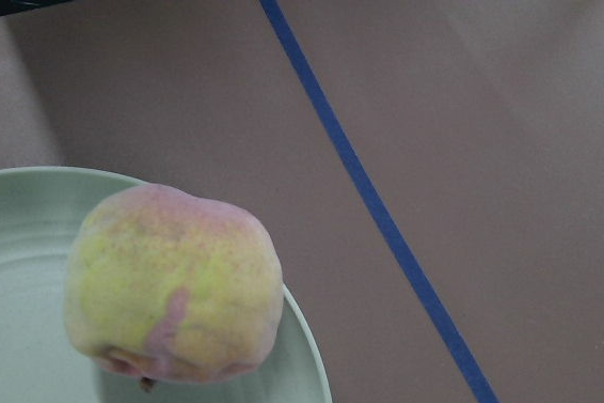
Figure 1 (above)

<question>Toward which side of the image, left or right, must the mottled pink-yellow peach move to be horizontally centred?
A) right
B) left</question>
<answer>A</answer>
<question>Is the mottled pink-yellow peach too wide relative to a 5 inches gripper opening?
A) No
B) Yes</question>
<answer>A</answer>
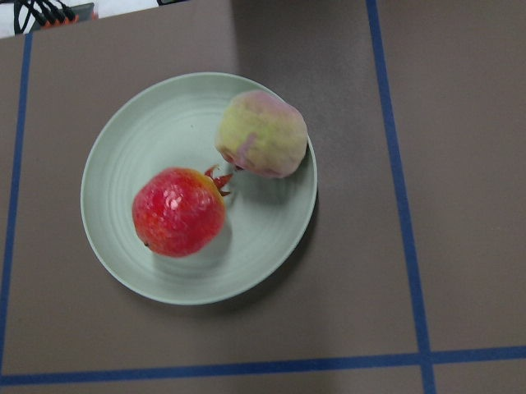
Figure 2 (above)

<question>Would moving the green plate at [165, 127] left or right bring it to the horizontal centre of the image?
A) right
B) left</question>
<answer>A</answer>
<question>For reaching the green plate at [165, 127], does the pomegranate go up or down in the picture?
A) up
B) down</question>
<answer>A</answer>
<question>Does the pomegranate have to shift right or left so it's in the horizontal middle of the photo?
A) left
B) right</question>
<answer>B</answer>
